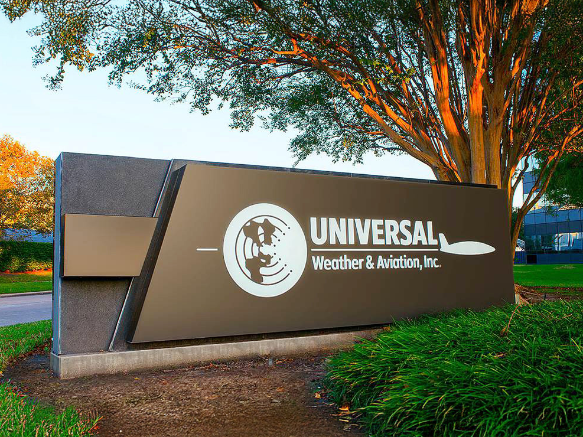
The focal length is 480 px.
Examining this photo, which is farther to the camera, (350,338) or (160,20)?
(160,20)

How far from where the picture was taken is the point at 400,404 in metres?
3.48

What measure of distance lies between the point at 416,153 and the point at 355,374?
8.19 m

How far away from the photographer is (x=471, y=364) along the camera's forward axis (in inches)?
148

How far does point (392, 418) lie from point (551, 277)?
2474cm

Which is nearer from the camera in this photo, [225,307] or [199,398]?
[199,398]

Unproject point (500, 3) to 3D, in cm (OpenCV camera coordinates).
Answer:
(449, -463, 1040)

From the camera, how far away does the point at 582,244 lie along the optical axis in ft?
153

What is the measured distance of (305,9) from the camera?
31.9ft

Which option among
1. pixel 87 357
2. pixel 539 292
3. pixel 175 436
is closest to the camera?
pixel 175 436

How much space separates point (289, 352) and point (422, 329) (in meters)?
1.93

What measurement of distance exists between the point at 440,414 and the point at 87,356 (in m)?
3.91

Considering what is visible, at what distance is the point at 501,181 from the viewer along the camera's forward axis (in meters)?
11.2

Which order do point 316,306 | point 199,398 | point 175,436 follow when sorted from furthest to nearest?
point 316,306 → point 199,398 → point 175,436

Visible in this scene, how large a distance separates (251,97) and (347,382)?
10570 millimetres

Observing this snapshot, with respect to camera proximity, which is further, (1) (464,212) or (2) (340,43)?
(2) (340,43)

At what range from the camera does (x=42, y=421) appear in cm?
357

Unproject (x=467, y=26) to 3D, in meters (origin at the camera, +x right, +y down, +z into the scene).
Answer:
(3.91, -4.27, 10.71)

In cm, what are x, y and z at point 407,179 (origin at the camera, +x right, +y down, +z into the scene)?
(183, -61, 759)

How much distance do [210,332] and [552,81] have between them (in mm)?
9912

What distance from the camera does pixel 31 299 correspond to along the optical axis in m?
18.2

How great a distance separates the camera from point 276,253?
21.0ft

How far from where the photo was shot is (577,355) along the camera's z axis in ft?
11.0
